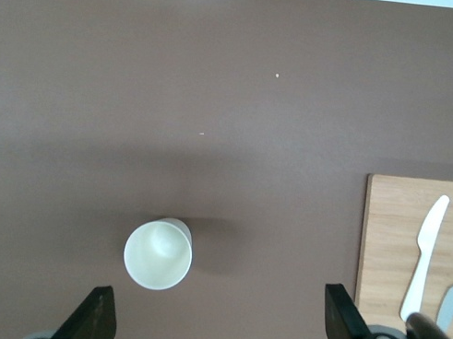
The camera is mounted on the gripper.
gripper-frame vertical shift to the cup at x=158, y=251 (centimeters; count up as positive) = -9.7
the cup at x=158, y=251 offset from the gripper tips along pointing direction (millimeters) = 305
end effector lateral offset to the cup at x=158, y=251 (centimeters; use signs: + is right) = -10.0
